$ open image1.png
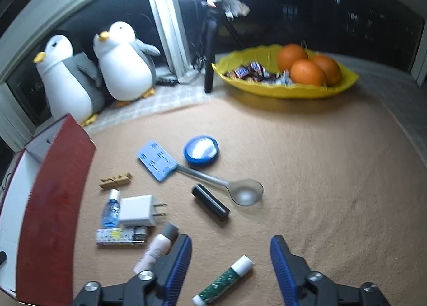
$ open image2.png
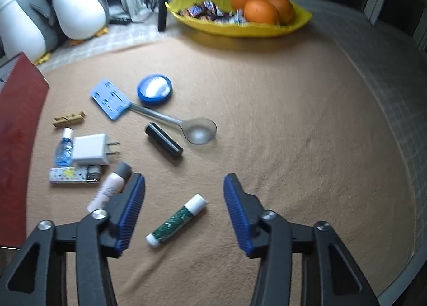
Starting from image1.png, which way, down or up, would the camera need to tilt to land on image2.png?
down
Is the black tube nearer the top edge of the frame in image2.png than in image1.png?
yes
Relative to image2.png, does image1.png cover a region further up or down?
up
